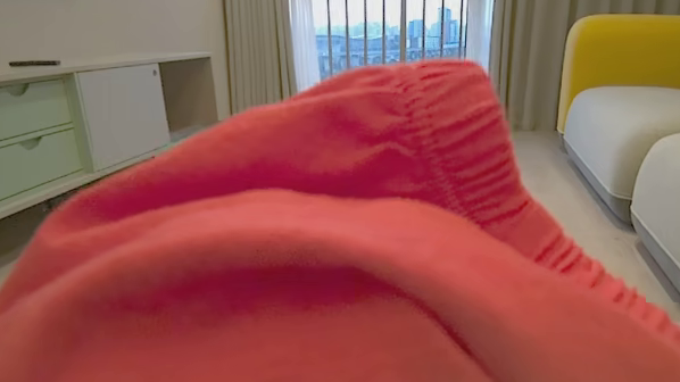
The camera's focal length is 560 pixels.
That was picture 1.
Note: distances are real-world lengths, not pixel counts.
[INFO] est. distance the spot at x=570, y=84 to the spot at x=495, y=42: 0.88 m
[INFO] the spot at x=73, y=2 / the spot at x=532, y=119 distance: 2.64 m
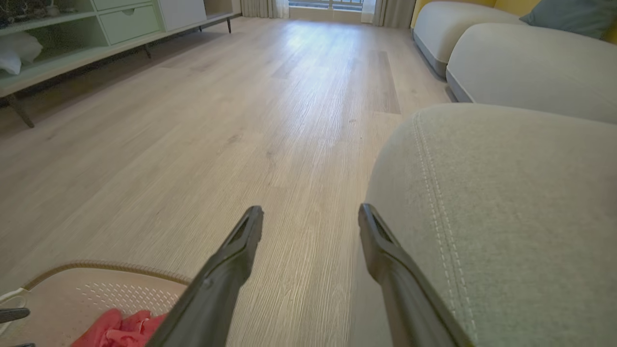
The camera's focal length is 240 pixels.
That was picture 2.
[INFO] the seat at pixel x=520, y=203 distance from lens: 0.18 m
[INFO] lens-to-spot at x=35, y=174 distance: 0.73 m
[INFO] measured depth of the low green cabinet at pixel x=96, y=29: 1.10 m
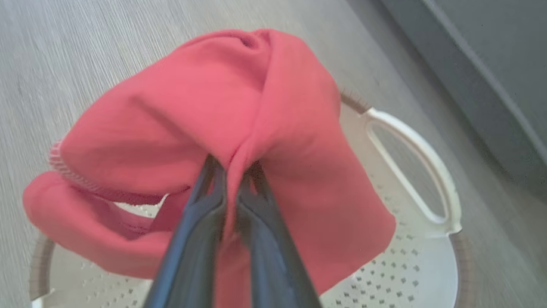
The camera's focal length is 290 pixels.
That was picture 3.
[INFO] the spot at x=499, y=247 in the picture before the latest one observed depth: 0.15 m
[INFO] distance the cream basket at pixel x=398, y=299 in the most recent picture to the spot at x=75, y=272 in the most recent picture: 0.27 m
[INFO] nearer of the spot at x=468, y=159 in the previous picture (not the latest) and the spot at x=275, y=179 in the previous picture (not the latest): The spot at x=468, y=159 in the previous picture (not the latest)
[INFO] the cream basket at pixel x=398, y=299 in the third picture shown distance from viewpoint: 0.28 m
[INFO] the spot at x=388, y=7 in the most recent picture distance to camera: 0.41 m
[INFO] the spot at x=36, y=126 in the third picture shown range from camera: 0.35 m
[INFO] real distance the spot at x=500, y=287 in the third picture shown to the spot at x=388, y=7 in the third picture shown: 0.40 m
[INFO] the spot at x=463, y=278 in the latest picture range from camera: 0.24 m
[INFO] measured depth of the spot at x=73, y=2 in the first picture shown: 2.35 m
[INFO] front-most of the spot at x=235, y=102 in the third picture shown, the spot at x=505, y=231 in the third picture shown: The spot at x=235, y=102 in the third picture shown
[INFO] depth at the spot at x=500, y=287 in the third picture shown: 0.41 m
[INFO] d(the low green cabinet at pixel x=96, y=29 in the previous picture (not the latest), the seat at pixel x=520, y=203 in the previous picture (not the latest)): 1.66 m
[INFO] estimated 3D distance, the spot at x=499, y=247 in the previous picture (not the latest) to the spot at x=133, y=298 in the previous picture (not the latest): 0.47 m
